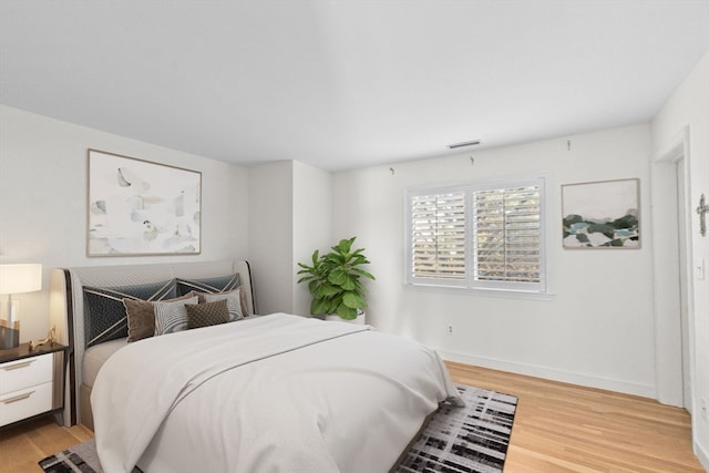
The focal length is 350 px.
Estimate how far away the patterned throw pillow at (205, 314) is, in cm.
307.8
